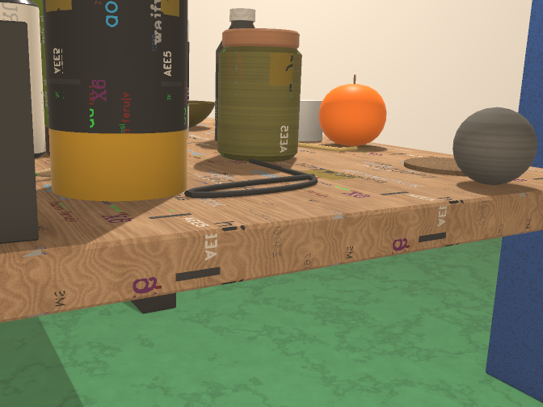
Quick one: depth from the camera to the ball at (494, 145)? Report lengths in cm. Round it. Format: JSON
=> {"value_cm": 40}
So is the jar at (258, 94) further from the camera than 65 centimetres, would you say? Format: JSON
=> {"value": false}
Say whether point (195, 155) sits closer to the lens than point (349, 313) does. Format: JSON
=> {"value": true}
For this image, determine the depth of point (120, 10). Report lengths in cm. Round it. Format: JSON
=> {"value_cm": 31}
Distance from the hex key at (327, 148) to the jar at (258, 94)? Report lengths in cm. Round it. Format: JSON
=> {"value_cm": 14}
